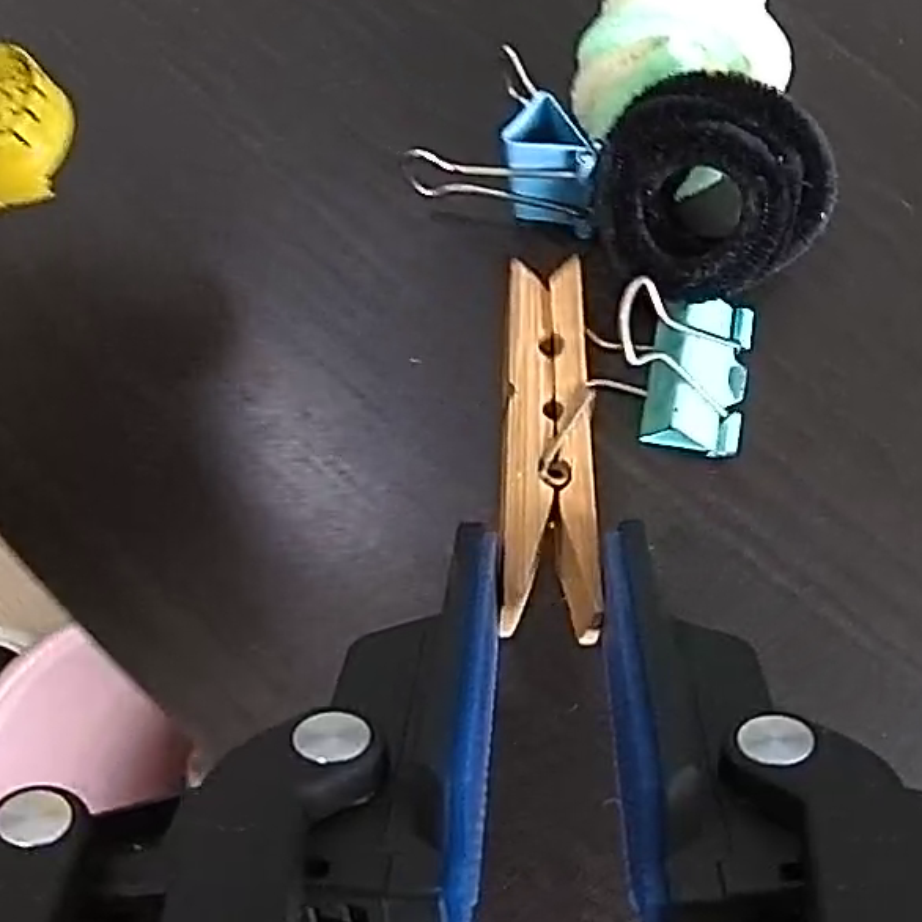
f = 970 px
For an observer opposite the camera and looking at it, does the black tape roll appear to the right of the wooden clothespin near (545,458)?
no

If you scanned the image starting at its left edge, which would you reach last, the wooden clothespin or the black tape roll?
the black tape roll

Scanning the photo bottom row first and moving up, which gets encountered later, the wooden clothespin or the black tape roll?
the black tape roll

